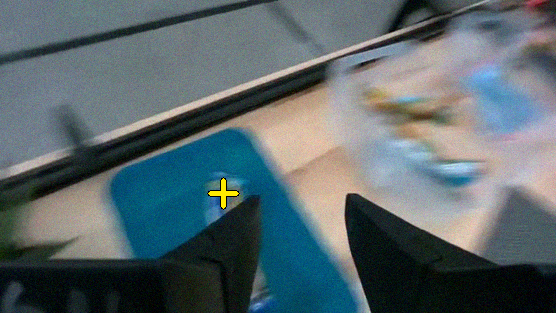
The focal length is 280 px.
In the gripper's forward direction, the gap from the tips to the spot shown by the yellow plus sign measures 15.7 centimeters.
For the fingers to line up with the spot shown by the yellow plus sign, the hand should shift 6.7 centimeters to the left.
